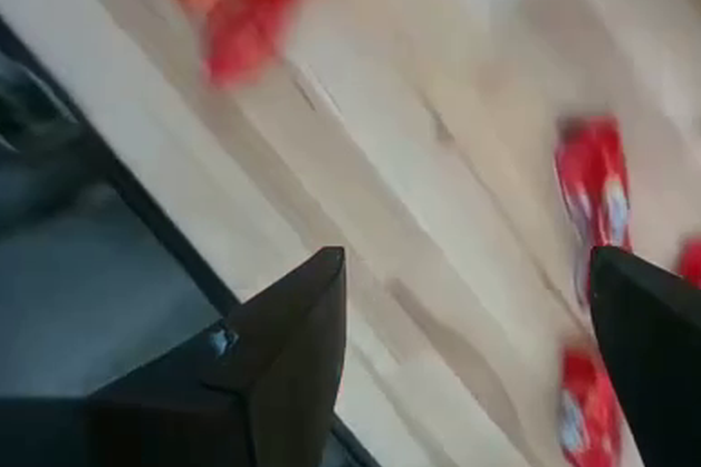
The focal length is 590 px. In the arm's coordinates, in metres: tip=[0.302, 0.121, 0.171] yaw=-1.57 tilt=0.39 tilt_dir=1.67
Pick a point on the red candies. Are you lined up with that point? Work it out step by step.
Red candies: at (595, 194)
Spot straight below the gripper: (601, 79)
Gap right in the picture ≈ 0.004 m
Gap up in the picture ≈ -0.050 m
Picture right, in the arm's axes = (cos(yaw), sin(yaw)) = (cos(-1.57), sin(-1.57)) = (0.001, -1.000)
Picture up, in the arm's axes = (-sin(yaw), cos(yaw)) = (1.000, 0.001)
Move = gap right * picture right + gap up * picture up = 0.004 * (0.001, -1.000) + (-0.050) * (1.000, 0.001) = (-0.050, -0.004) m
New position = tip + move = (0.302, 0.121) + (-0.050, -0.004) = (0.252, 0.117) m
Length of the move = sqrt((-0.050)^2 + (-0.004)^2) = 0.050 m
Lined up (within 0.02 m)? 0.050 >= 0.02, so no
